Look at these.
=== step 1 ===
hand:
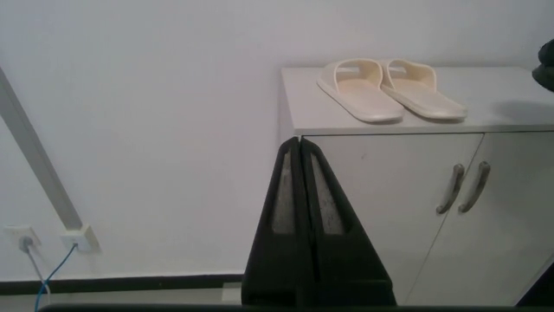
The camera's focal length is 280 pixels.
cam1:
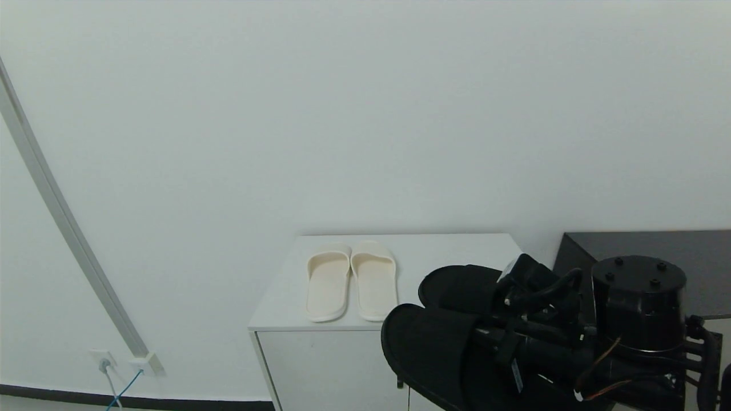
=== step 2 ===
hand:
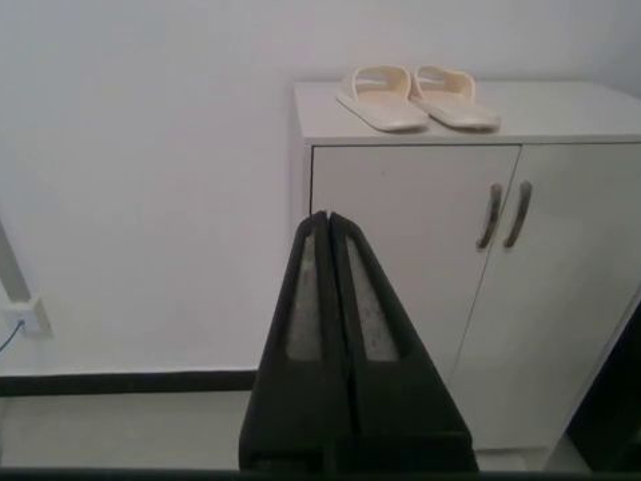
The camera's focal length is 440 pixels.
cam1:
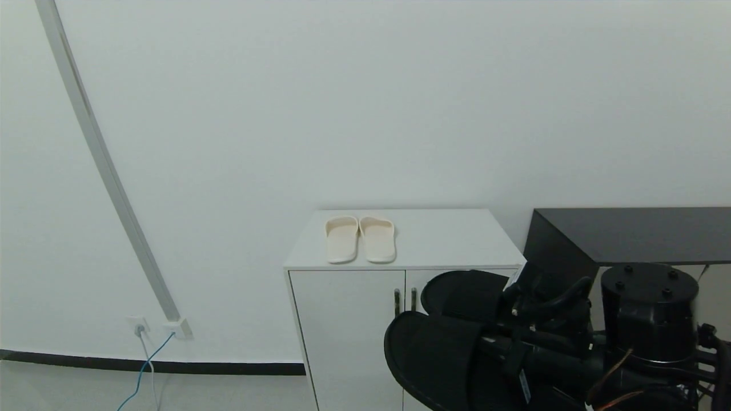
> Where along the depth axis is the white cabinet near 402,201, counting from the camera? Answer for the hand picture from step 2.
That's 0.488 m.
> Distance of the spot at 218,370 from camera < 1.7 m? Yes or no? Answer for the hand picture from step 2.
Yes.
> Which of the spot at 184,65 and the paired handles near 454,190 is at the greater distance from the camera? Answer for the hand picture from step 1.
That's the spot at 184,65.
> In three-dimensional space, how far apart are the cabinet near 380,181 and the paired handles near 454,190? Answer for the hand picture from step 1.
About 0.104 m.
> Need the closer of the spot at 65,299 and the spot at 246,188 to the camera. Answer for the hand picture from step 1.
Looks like the spot at 246,188.
